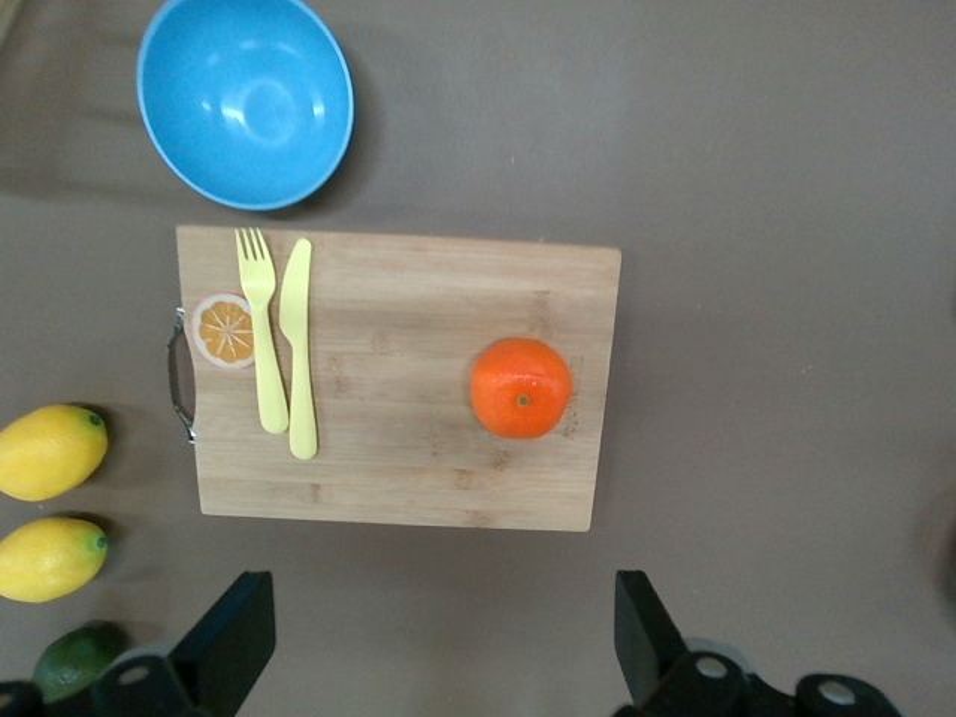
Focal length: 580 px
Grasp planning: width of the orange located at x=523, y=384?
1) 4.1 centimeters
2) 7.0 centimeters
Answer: 2
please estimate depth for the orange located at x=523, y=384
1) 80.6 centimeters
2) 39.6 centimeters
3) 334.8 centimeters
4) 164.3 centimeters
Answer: 2
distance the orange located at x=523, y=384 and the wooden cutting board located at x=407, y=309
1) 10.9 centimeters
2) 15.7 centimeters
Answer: 1
